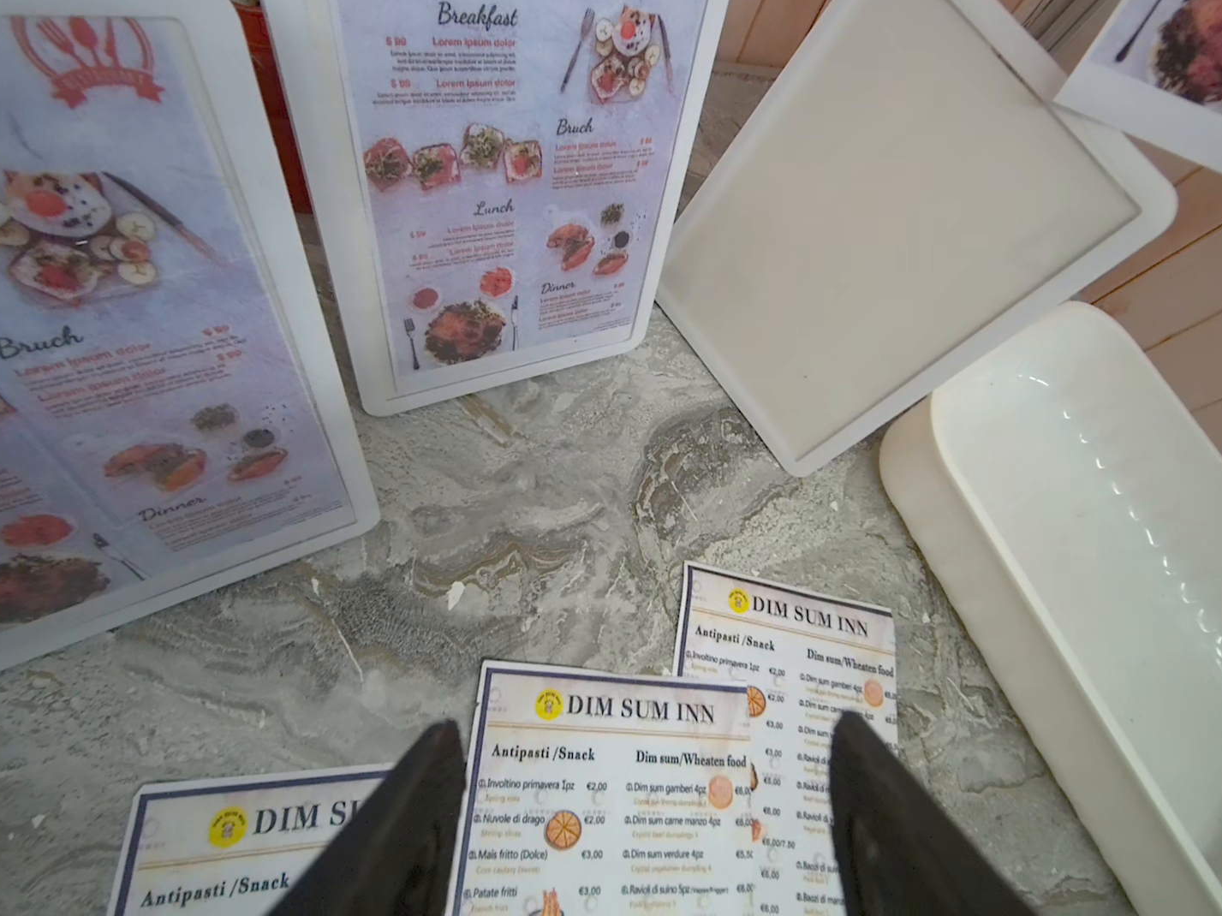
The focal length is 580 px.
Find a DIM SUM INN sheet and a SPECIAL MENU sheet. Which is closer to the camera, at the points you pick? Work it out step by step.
DIM SUM INN sheet: pixel (605, 821), depth ≈ 26.4 cm
SPECIAL MENU sheet: pixel (519, 8), depth ≈ 19.8 cm
Compare the depths: 19.8 < 26.4
Closer: SPECIAL MENU sheet
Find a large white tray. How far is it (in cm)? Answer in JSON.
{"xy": [1210, 710], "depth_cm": 40.5}
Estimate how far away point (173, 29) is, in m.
0.12
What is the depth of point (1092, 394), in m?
0.45
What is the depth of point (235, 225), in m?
0.15
